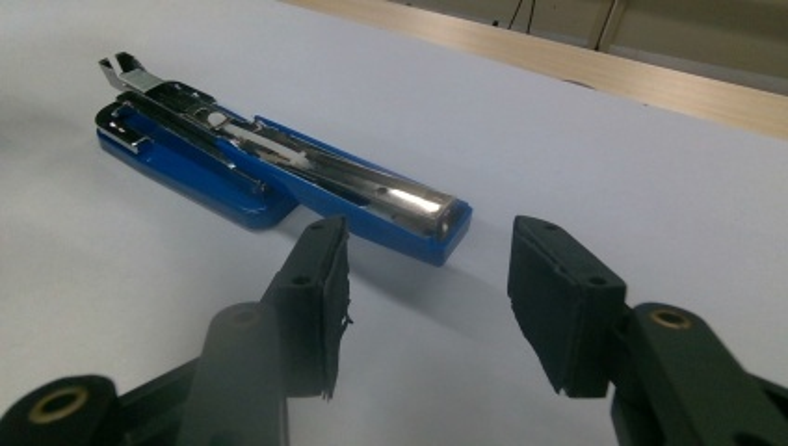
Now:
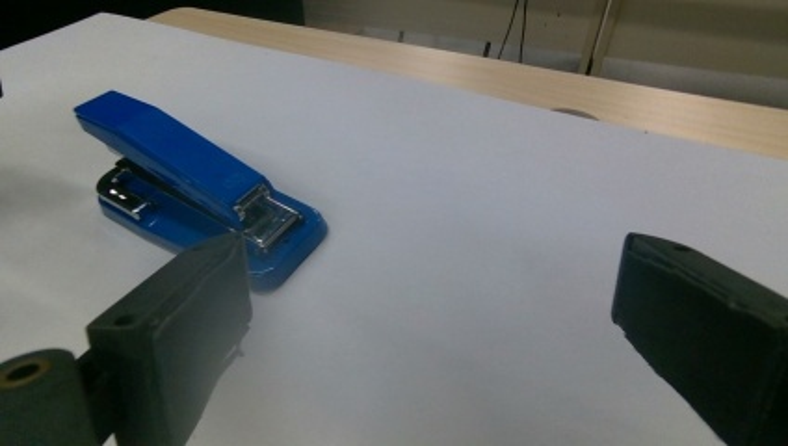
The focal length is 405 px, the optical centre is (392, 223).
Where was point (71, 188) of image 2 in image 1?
[69, 121]
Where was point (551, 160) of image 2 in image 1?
[550, 125]
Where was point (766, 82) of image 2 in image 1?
[770, 81]
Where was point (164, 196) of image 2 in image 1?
[166, 132]
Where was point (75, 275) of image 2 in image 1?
[72, 203]
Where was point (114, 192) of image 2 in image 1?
[113, 125]
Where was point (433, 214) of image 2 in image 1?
[431, 168]
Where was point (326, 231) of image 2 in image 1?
hidden
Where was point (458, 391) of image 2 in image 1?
[444, 328]
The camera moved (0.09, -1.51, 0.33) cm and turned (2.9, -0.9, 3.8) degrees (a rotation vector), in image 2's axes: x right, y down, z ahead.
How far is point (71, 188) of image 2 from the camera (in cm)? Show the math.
Match in image 1: (69, 121)
Lens distortion: small
Without the rotation = (69, 121) rotated by (-2.9, 0.9, -3.8) degrees = (77, 164)
Shift in y = 164 − 188 = -24 px
Pixels from centre = 164 − 223 = -59 px
Depth = (focal length × move down − pixels from centre × move ahead) / shift = (405 × (-1.51) − (-59) × 0.33) / (-24) = (-611.55 − (-19.47)) / (-24) = -592.08 / (-24) = 24.7 cm
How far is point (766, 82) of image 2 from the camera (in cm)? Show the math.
Match in image 1: (770, 81)
Lens distortion: small
Without the rotation = (770, 81) rotated by (-2.9, 0.9, -3.8) degrees = (766, 77)
Shift in y = 77 − 82 = -5 px, too small to triangulate
Depth ≈ 106.3 cm
